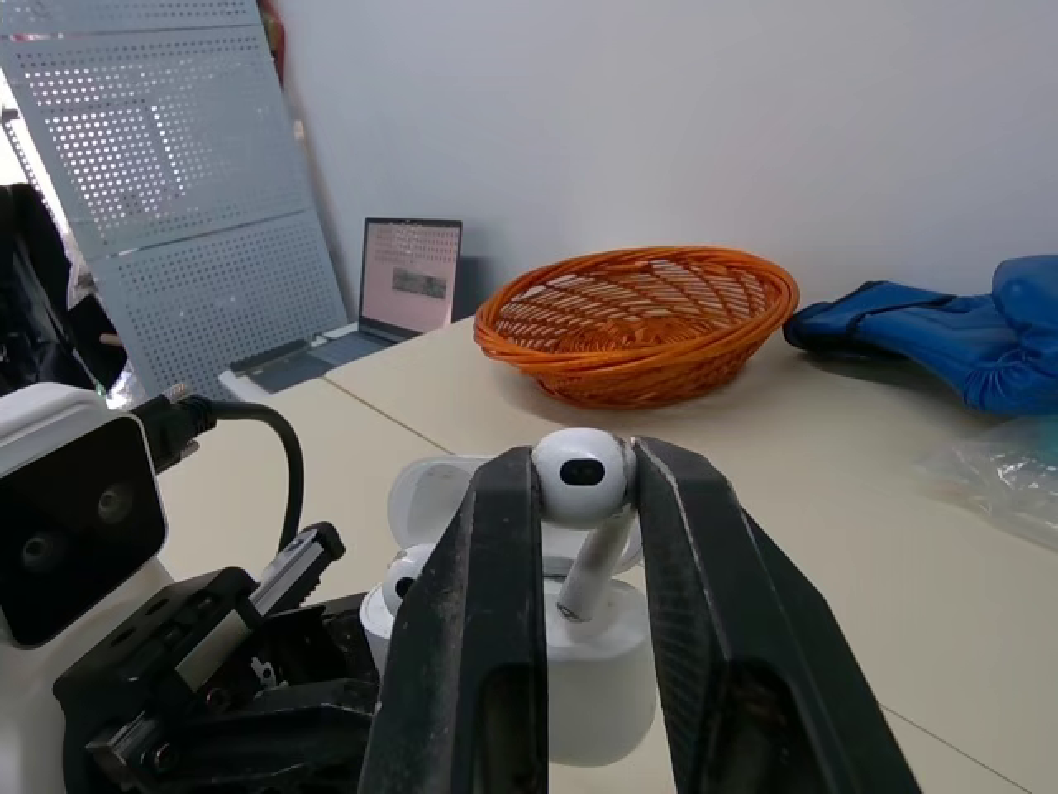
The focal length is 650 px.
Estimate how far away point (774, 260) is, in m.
0.654
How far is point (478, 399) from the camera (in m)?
0.600
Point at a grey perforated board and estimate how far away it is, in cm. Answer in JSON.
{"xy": [162, 133], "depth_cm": 124.5}
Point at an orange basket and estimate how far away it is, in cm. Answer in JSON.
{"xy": [637, 326], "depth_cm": 66.2}
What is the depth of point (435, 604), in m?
0.065
